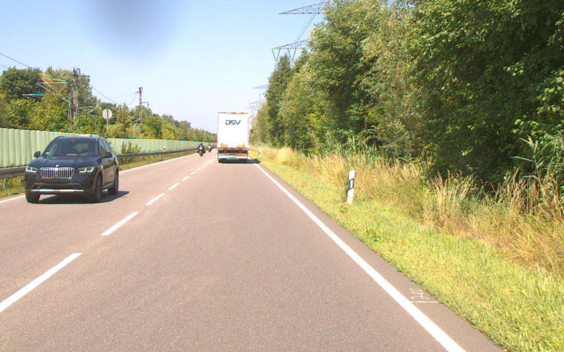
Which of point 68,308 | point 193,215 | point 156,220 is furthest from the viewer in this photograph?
point 193,215

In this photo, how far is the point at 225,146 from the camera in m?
56.4

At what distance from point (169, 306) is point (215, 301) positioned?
1.58 ft

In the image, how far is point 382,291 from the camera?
7633 millimetres

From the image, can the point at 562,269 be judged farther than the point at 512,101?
No

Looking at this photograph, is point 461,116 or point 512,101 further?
point 461,116

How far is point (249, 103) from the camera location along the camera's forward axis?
56349 mm

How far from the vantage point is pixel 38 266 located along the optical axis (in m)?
8.78

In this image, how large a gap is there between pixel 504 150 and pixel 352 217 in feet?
19.4

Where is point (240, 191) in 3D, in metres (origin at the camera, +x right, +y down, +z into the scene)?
(-1.34, 0.48, 23.11)

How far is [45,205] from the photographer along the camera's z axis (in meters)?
17.6

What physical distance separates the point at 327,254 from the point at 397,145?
62.2ft

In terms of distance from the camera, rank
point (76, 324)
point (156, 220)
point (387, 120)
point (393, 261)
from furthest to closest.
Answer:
point (387, 120), point (156, 220), point (393, 261), point (76, 324)

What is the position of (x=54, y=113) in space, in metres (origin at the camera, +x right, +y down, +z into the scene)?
(-12.36, -3.25, 38.09)

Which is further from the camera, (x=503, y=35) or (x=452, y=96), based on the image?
(x=452, y=96)

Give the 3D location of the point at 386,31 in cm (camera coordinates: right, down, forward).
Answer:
(486, -646, 3322)

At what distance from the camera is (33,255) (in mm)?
9624

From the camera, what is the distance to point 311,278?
829 centimetres

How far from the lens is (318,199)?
60.9ft

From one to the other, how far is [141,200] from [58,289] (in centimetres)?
1184

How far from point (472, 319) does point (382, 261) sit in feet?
10.4

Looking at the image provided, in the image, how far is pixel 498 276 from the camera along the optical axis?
26.4 feet

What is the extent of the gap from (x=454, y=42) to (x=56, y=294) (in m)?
12.0
